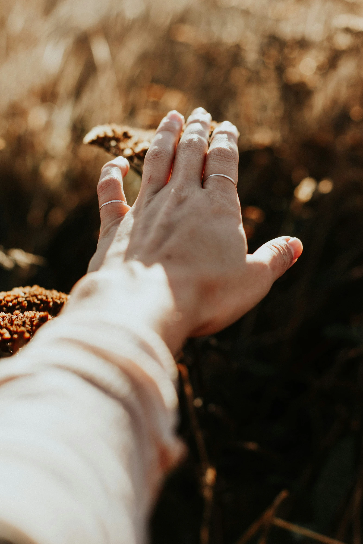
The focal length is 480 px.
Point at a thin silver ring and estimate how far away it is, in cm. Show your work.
Pixel: (222, 176)
Endpoints: (208, 176), (236, 183)
Span in the image = sqrt((236 - 208)^2 + (183 - 176)^2) = 29 px
Physical span ≈ 1.8 cm
Distance = focal length * physical span / span in the image = 480 * 1.8 / 29 = 29.8 cm
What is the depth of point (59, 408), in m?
0.176
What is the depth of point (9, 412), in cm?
17.5
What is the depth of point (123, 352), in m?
0.189
